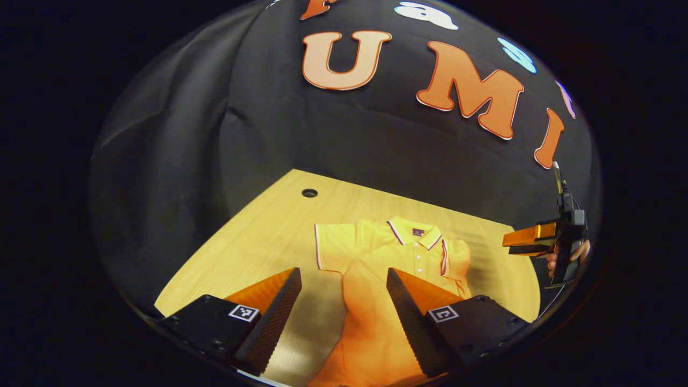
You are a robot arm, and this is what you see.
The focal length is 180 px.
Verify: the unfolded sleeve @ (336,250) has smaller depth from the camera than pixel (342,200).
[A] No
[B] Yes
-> [B]
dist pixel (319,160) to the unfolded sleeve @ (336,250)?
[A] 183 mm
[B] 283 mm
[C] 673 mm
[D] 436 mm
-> [D]
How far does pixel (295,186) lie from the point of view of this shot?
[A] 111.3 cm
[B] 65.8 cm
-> [B]
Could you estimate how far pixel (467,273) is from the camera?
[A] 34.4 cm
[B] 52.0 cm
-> [A]
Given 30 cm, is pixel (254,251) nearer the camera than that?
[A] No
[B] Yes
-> [A]
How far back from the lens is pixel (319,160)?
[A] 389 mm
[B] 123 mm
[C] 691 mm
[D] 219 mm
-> [C]
